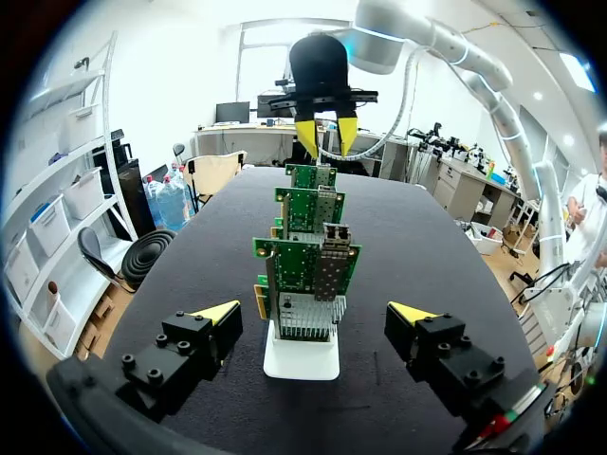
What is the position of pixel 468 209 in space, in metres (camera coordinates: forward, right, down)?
(1.619, 1.625, -0.239)

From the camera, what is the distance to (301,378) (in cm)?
16.4

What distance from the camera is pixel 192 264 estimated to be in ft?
0.915

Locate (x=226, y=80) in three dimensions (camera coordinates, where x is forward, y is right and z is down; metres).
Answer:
(2.311, -1.406, -2.463)

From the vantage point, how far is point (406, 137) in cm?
231.5

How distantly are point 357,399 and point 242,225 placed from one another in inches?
13.92

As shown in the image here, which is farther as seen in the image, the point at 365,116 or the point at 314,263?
the point at 365,116

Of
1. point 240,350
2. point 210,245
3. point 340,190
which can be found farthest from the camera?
point 340,190

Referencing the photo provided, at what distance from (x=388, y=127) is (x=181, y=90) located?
2958 millimetres

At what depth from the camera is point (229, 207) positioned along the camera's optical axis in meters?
0.437

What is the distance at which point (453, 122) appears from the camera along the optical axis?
2140 mm

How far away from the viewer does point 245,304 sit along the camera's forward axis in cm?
23.7

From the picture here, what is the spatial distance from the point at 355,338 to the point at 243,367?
134mm

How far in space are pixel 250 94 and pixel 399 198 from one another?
10.363 feet

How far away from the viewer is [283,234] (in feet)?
0.645

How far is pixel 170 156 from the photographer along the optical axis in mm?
1895

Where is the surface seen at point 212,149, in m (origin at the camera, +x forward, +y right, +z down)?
(2.703, -1.594, -1.317)

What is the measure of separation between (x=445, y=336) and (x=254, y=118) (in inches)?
131.53

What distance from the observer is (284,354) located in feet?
0.598

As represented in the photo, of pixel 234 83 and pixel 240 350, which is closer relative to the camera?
pixel 240 350

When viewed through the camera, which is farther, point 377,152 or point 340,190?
point 377,152

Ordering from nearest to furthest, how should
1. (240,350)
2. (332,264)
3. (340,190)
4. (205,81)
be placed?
1. (332,264)
2. (240,350)
3. (340,190)
4. (205,81)

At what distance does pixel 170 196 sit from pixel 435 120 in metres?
3.452
